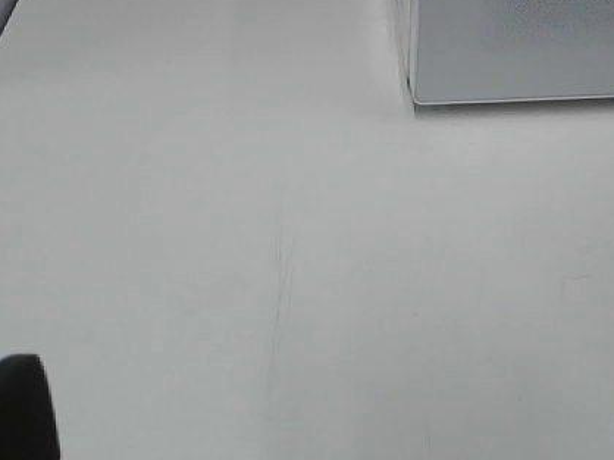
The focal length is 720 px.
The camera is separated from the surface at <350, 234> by 0.474 metres.
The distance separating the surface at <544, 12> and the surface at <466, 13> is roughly 0.051 metres.
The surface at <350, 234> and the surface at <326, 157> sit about 0.072 metres from each other.
